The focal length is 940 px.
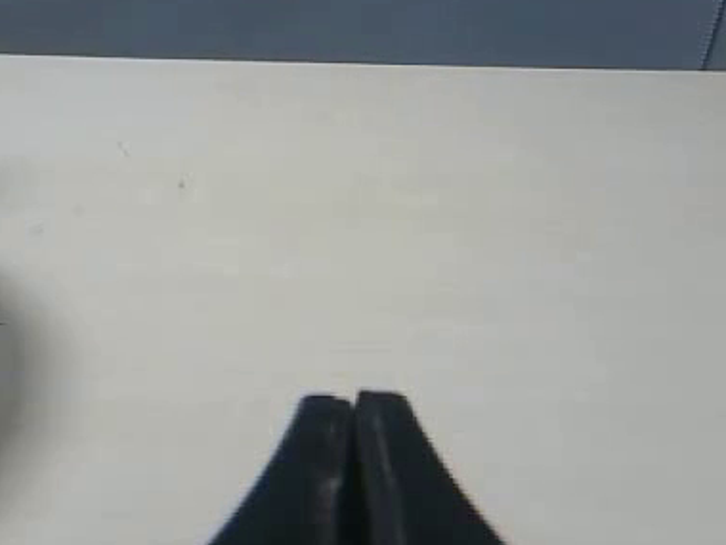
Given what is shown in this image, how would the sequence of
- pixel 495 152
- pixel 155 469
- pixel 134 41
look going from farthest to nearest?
pixel 134 41
pixel 495 152
pixel 155 469

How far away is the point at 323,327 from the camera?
0.433 metres

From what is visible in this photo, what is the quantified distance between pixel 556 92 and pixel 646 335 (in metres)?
0.260

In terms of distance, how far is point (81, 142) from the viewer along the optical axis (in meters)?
0.564

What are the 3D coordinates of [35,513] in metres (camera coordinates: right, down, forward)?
(-0.117, 0.085, 0.344)

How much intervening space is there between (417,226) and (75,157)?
207 millimetres

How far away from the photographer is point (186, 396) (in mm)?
394

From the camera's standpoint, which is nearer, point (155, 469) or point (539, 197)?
point (155, 469)

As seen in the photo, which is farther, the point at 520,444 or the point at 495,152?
the point at 495,152

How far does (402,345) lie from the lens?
0.426 m

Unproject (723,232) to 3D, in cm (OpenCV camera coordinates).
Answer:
(19.6, -2.2, 51.5)

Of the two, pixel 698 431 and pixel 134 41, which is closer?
pixel 698 431

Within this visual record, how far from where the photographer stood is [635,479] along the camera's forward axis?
1.215 feet

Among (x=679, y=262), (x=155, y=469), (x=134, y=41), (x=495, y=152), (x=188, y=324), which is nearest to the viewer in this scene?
(x=155, y=469)

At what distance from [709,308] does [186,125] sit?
1.069ft

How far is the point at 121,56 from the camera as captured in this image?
0.894 m

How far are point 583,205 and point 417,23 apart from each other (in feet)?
1.402

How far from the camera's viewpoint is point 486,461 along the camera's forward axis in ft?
1.224

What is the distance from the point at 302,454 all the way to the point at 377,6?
83.2 centimetres

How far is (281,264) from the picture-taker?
1.550 ft

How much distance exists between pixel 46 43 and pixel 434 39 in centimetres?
37.1

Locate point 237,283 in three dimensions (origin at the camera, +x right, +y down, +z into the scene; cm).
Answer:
(-6.1, 0.5, 45.8)

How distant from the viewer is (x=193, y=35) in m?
0.888
